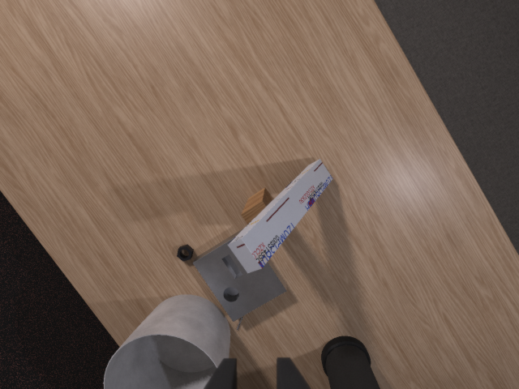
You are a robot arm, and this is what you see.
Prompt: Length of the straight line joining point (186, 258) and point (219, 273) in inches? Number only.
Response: 2.7

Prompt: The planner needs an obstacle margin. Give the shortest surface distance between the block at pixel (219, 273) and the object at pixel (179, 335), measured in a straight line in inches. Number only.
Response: 0.7

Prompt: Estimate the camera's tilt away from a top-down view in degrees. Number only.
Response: 10

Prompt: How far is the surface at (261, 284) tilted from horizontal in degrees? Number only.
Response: 0

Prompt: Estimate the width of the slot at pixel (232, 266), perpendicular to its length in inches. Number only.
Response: 0.6

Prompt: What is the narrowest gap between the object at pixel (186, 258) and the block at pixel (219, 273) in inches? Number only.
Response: 0.3

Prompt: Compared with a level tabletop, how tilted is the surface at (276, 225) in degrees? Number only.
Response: 57

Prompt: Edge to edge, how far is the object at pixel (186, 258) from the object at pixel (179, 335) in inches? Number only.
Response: 2.7

